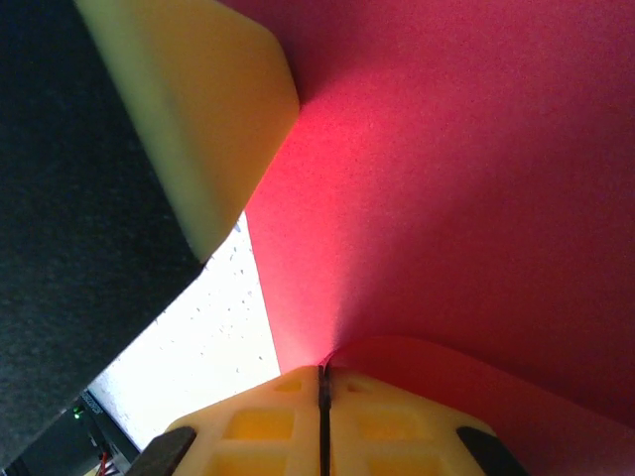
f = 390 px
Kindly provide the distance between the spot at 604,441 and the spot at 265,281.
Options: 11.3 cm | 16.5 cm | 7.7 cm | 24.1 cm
7.7 cm
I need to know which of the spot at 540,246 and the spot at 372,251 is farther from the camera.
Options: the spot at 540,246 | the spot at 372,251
the spot at 372,251
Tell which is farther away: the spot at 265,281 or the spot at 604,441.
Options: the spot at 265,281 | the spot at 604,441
the spot at 265,281
